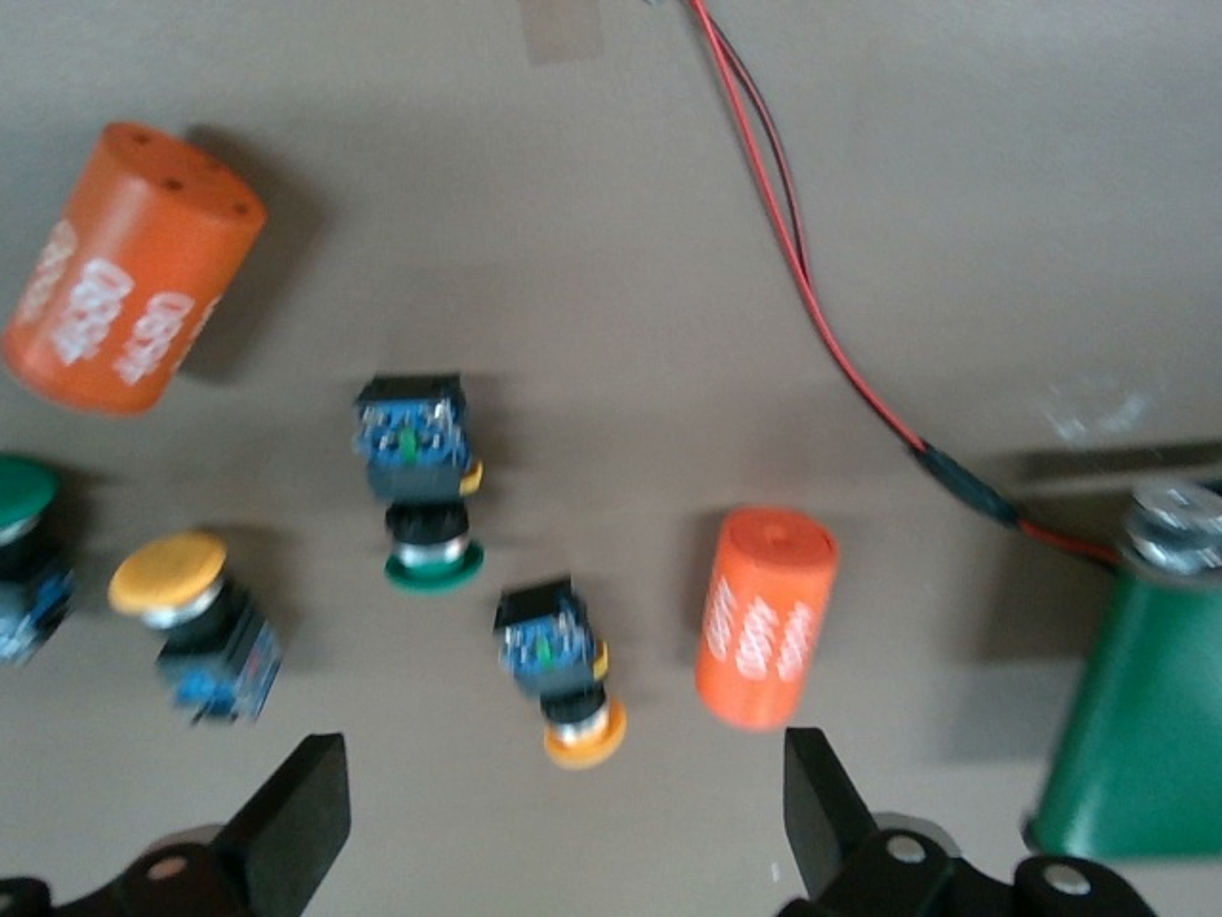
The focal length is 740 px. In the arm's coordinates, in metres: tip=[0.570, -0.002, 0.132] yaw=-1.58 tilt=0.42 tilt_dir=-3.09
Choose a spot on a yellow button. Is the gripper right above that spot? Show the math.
Yellow button: at (167, 574)
Spot straight below the gripper: (578, 445)
Gap right in the picture: about -0.158 m
Gap up in the picture: about -0.033 m
Picture right, in the arm's axes = (cos(yaw), sin(yaw)) = (cos(-1.58), sin(-1.58)) = (-0.009, -1.000)
Picture up, in the arm's axes = (-sin(yaw), cos(yaw)) = (1.000, -0.009)
Move = gap right * picture right + gap up * picture up = -0.158 * (-0.009, -1.000) + (-0.033) * (1.000, -0.009) = (-0.032, 0.158) m
New position = tip + move = (0.570, -0.002) + (-0.032, 0.158) = (0.538, 0.156) m
Length of the move = sqrt((-0.032)^2 + 0.158^2) = 0.161 m
Lined up (within 0.02 m)? 0.161 >= 0.02, so no
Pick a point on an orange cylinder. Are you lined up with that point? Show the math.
Orange cylinder: at (149, 239)
Spot straight below the gripper: (578, 445)
Gap right in the picture: about -0.118 m
Gap up in the picture: about 0.092 m
Picture right, in the arm's axes = (cos(yaw), sin(yaw)) = (cos(-1.58), sin(-1.58)) = (-0.009, -1.000)
Picture up, in the arm's axes = (-sin(yaw), cos(yaw)) = (1.000, -0.009)
Move = gap right * picture right + gap up * picture up = -0.118 * (-0.009, -1.000) + 0.092 * (1.000, -0.009) = (0.093, 0.117) m
New position = tip + move = (0.570, -0.002) + (0.093, 0.117) = (0.663, 0.115) m
Length of the move = sqrt(0.093^2 + 0.117^2) = 0.149 m
Lined up (within 0.02 m)? 0.149 >= 0.02, so no
